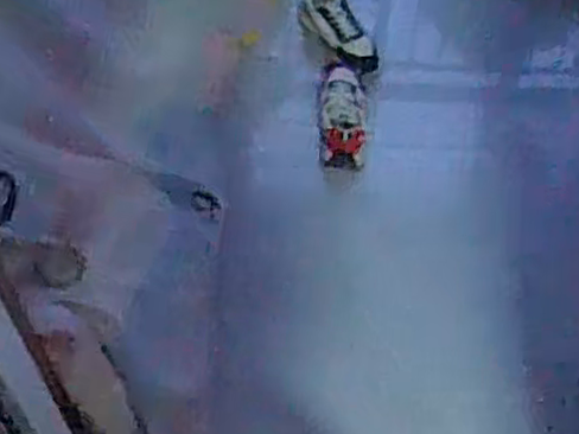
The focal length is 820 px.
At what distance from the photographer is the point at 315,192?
1928 millimetres

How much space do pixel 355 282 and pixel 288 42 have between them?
22.93 inches

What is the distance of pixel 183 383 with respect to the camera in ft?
4.419

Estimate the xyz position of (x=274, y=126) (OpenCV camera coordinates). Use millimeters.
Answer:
(-34, -210, 1915)

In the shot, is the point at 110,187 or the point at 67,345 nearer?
the point at 67,345

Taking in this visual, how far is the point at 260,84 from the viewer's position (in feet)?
6.219

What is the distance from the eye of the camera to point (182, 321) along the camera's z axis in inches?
52.85

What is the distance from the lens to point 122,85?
1267mm

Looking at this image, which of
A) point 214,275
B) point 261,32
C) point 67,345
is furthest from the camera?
point 261,32

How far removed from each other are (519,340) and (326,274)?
479 millimetres

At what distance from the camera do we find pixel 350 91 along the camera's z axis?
180.0 cm

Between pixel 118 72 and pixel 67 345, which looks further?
pixel 118 72

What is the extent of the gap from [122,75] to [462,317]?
893 millimetres

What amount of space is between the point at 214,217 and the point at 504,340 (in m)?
0.668

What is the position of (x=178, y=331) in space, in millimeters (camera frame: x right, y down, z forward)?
(-180, 186, 1347)

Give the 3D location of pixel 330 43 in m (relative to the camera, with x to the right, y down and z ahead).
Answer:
(0.096, -0.407, 1.930)

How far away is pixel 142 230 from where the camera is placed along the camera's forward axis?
1.302 m

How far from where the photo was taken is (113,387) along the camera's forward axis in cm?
106.2

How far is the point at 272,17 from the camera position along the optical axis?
191.2cm

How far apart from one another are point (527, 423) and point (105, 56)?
39.66 inches

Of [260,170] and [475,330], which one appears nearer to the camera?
[475,330]

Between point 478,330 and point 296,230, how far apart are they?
19.27 inches

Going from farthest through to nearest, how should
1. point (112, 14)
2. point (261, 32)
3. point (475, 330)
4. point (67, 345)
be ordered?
1. point (261, 32)
2. point (475, 330)
3. point (112, 14)
4. point (67, 345)
